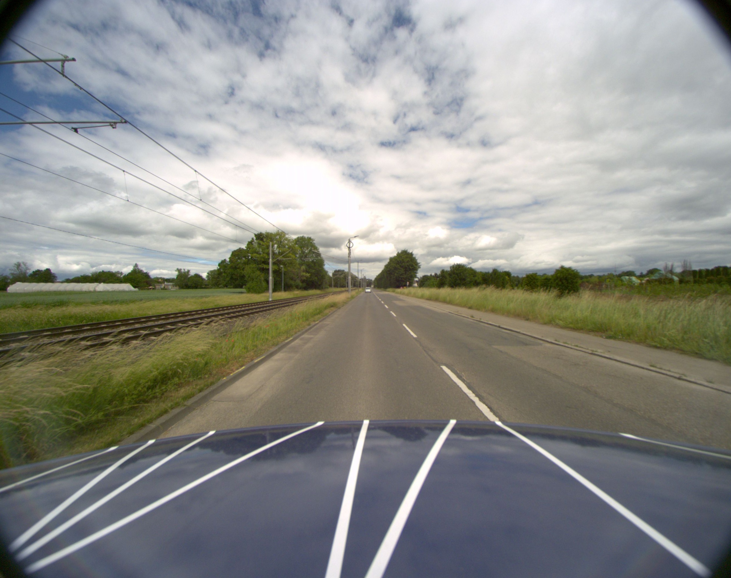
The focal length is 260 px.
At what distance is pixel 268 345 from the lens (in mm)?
7441

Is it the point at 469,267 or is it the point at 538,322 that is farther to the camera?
the point at 469,267

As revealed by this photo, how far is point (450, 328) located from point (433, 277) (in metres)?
65.8

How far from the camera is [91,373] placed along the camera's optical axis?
2418 millimetres

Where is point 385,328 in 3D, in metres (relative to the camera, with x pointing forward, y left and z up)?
(10.61, -0.78, -1.53)

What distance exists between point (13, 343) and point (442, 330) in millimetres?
14906

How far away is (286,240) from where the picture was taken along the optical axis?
61785 millimetres

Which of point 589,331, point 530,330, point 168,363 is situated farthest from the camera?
point 530,330

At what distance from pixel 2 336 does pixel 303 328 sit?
1201 cm

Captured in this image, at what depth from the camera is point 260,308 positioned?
20745 millimetres

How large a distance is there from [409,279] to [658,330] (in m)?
65.4

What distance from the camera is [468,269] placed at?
1480 inches

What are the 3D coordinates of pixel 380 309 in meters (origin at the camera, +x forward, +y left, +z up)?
(19.32, -0.99, -1.35)

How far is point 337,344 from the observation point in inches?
311

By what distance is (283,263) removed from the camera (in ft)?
201

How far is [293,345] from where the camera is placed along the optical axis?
7740 mm

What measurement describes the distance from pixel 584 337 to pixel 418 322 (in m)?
6.08

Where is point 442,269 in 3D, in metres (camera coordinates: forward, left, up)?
(53.04, -15.72, 4.61)

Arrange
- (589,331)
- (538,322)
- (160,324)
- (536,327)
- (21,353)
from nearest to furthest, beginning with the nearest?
(21,353), (589,331), (536,327), (538,322), (160,324)

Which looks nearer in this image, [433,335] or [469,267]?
[433,335]

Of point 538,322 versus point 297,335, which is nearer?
point 297,335

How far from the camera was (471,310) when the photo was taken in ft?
57.2

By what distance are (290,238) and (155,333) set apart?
54.8m
